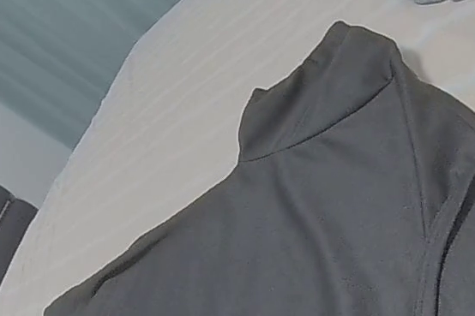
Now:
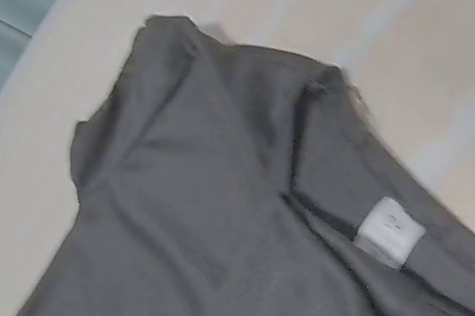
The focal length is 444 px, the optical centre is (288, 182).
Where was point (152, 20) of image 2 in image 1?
[358, 29]
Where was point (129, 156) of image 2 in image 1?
[302, 143]
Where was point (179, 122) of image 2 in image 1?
[359, 134]
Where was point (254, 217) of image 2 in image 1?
[406, 251]
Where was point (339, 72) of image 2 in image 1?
out of view
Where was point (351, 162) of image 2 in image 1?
out of view
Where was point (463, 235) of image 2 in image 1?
out of view
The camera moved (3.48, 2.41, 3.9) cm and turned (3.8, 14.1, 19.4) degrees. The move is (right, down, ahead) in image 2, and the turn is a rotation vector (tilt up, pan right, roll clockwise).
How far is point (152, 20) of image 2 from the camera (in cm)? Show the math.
In image 1: (358, 29)
Lens distortion: too large to triangulate
Estimated depth ≈ 32.4 cm
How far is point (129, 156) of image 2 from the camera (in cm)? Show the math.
In image 1: (302, 143)
Lens distortion: too large to triangulate
Estimated depth ≈ 32.4 cm
